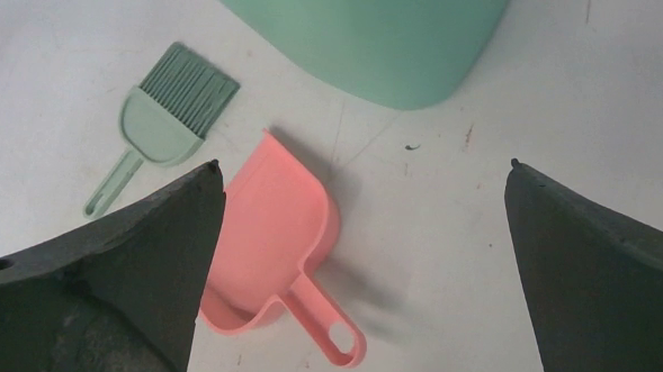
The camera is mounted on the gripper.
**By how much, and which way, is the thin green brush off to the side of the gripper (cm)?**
left by 20.3cm

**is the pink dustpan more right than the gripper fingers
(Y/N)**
N

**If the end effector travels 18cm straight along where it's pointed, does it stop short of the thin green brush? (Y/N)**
Y

